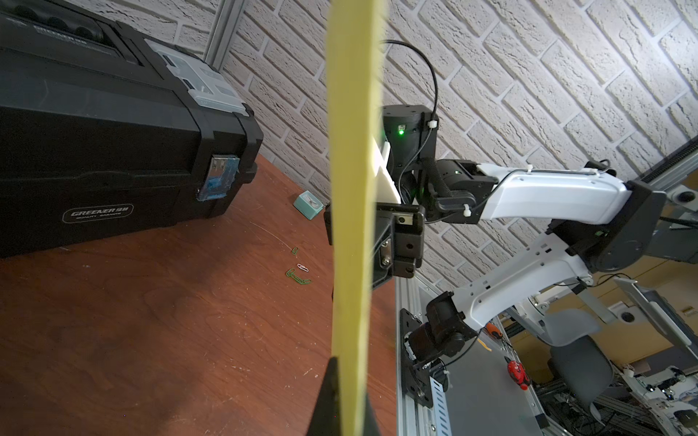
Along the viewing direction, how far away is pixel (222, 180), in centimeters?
about 34.7cm
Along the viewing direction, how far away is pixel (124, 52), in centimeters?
about 27.2cm
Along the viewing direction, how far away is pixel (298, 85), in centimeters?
about 63.9cm
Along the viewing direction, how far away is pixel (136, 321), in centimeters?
about 27.2cm
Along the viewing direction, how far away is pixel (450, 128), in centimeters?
about 61.0cm
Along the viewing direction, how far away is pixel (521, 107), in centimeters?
about 56.7cm
